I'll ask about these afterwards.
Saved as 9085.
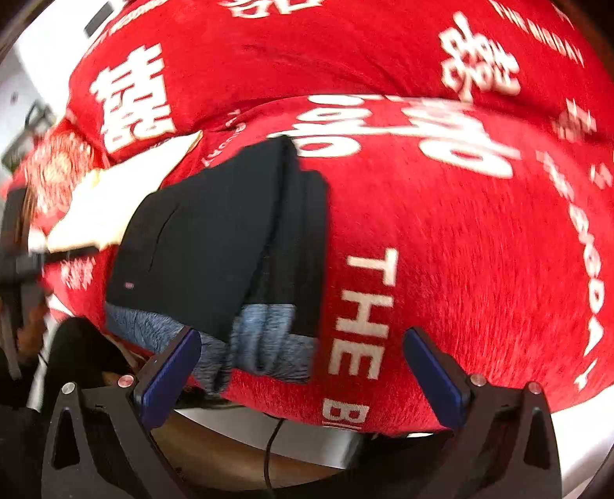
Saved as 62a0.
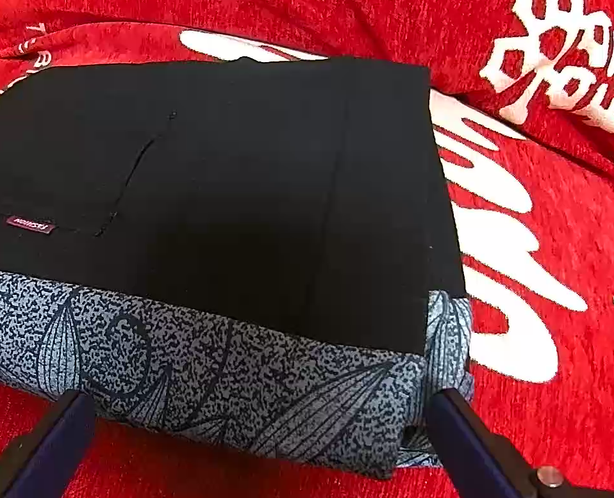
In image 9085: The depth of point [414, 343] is 0.09 meters.
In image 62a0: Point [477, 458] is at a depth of 0.08 meters.
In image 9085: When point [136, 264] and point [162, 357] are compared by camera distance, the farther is point [136, 264].
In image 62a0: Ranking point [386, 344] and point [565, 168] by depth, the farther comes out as point [565, 168].
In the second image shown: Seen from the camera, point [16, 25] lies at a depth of 0.28 meters.
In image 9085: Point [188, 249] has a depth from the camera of 0.18 meters.
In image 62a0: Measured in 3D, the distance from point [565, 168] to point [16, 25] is 0.58 meters.
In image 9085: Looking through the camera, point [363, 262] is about 0.18 meters away.
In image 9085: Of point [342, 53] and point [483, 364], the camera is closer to point [483, 364].
